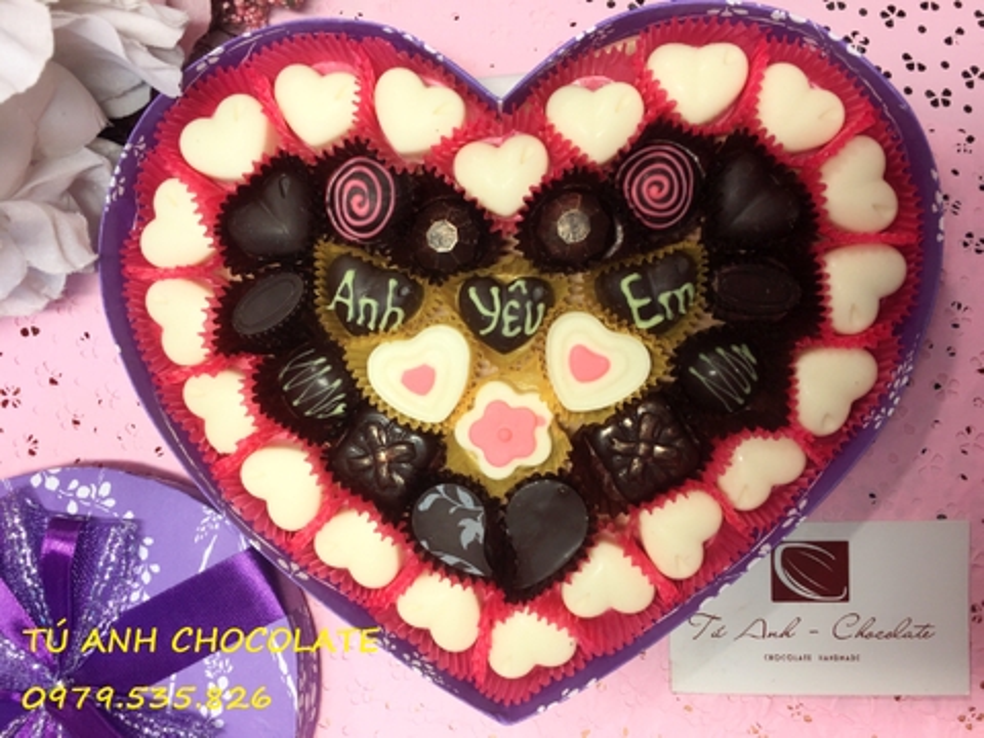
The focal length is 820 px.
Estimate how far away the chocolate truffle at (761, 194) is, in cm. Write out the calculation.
Edge pixels: (747, 141), (747, 249)
Actual size: about 3.0 cm
Apparent size = 249 - 141 = 108 px
Distance = focal length * actual size / apparent size = 820 * 3.0 / 108 = 22.8 cm
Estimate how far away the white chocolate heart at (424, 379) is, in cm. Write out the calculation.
Edge pixels: (366, 374), (470, 374)
Actual size: about 3.0 cm
Apparent size = 470 - 366 = 104 px
Distance = focal length * actual size / apparent size = 820 * 3.0 / 104 = 23.7 cm
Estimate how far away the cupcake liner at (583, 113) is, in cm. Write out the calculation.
Edge pixels: (548, 126), (627, 55)
Actual size: about 3.1 cm
Apparent size = sqrt((627 - 548)^2 + (126 - 55)^2) = 106 px
Distance = focal length * actual size / apparent size = 820 * 3.1 / 106 = 24.0 cm
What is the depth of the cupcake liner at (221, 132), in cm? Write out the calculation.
Edge pixels: (182, 160), (263, 107)
Actual size: about 2.8 cm
Apparent size = sqrt((263 - 182)^2 + (160 - 107)^2) = 97 px
Distance = focal length * actual size / apparent size = 820 * 2.8 / 97 = 23.7 cm
